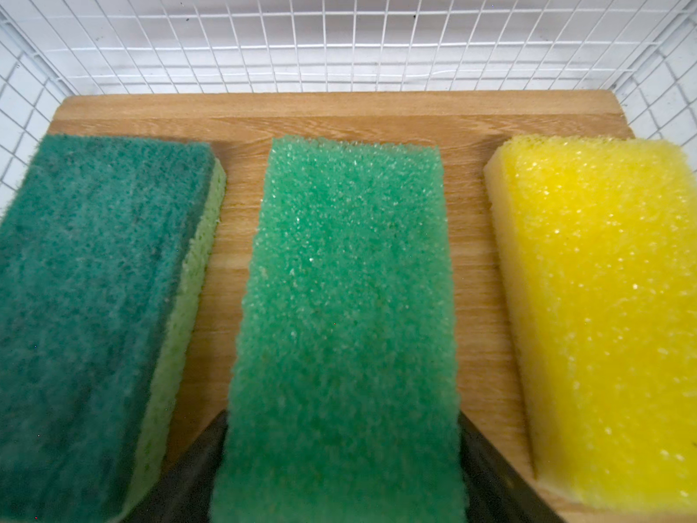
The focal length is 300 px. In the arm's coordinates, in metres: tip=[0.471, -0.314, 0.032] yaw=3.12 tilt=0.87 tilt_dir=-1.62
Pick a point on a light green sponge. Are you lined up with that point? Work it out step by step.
Light green sponge: pixel (342, 293)
Spot straight below the gripper: (335, 424)
Error right in the image ≈ 0.002 m
Error up in the image ≈ 0.036 m
Image right, in the arm's axes = (cos(yaw), sin(yaw)) = (cos(3.12), sin(3.12)) = (-1.000, 0.022)
Image up, in the arm's axes = (-sin(yaw), cos(yaw)) = (-0.022, -1.000)
Move = error right × image right + error up × image up = 0.002 × (-1.000, 0.022) + 0.036 × (-0.022, -1.000) = (-0.003, -0.036) m
Goal = tip + move = (0.471, -0.314) + (-0.003, -0.036) = (0.468, -0.350) m
Distance to move = √((-0.003)² + (-0.036)²) = 0.036 m
Lined up (within 0.02 m)? 0.036 ≥ 0.02, so no
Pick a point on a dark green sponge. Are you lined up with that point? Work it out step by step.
Dark green sponge: pixel (70, 293)
Spot straight below the gripper: (335, 424)
Error right in the image ≈ -0.085 m
Error up in the image ≈ 0.037 m
Image right, in the arm's axes = (cos(yaw), sin(yaw)) = (cos(3.12), sin(3.12)) = (-1.000, 0.022)
Image up, in the arm's axes = (-sin(yaw), cos(yaw)) = (-0.022, -1.000)
Move = error right × image right + error up × image up = -0.085 × (-1.000, 0.022) + 0.037 × (-0.022, -1.000) = (0.084, -0.039) m
Goal = tip + move = (0.471, -0.314) + (0.084, -0.039) = (0.555, -0.353) m
Distance to move = √(0.084² + (-0.039)²) = 0.093 m
Lined up (within 0.02 m)? 0.093 ≥ 0.02, so no
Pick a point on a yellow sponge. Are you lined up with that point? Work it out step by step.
Yellow sponge: pixel (628, 316)
Spot straight below the gripper: (335, 424)
Error right in the image ≈ 0.090 m
Error up in the image ≈ 0.028 m
Image right, in the arm's axes = (cos(yaw), sin(yaw)) = (cos(3.12), sin(3.12)) = (-1.000, 0.022)
Image up, in the arm's axes = (-sin(yaw), cos(yaw)) = (-0.022, -1.000)
Move = error right × image right + error up × image up = 0.090 × (-1.000, 0.022) + 0.028 × (-0.022, -1.000) = (-0.091, -0.026) m
Goal = tip + move = (0.471, -0.314) + (-0.091, -0.026) = (0.380, -0.340) m
Distance to move = √((-0.091)² + (-0.026)²) = 0.095 m
Lined up (within 0.02 m)? 0.095 ≥ 0.02, so no
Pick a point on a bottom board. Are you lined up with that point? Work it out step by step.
Bottom board: pixel (328, 116)
Spot straight below the gripper: (335, 424)
Error right in the image ≈ -0.003 m
Error up in the image ≈ 0.128 m
Image right, in the arm's axes = (cos(yaw), sin(yaw)) = (cos(3.12), sin(3.12)) = (-1.000, 0.022)
Image up, in the arm's axes = (-sin(yaw), cos(yaw)) = (-0.022, -1.000)
Move = error right × image right + error up × image up = -0.003 × (-1.000, 0.022) + 0.128 × (-0.022, -1.000) = (0.000, -0.128) m
Goal = tip + move = (0.471, -0.314) + (0.000, -0.128) = (0.471, -0.442) m
Distance to move = √(0.000² + (-0.128)²) = 0.128 m
Lined up (within 0.02 m)? 0.128 ≥ 0.02, so no
